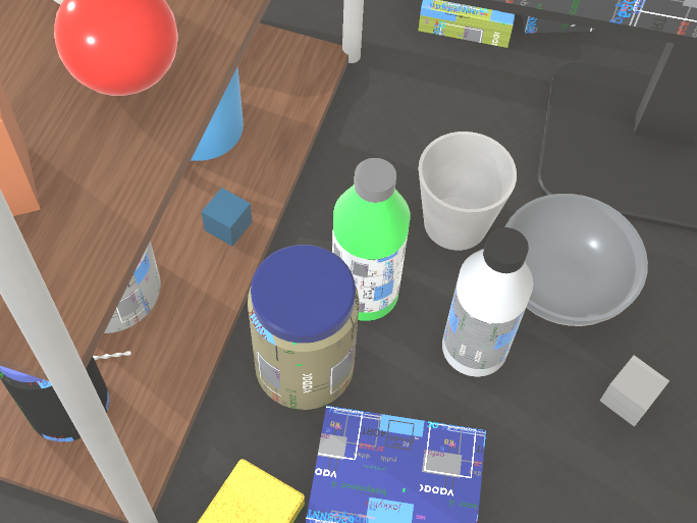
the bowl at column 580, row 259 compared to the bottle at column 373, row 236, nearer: bottle
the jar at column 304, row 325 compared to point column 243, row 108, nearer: jar at column 304, row 325
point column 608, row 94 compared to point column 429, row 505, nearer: point column 429, row 505
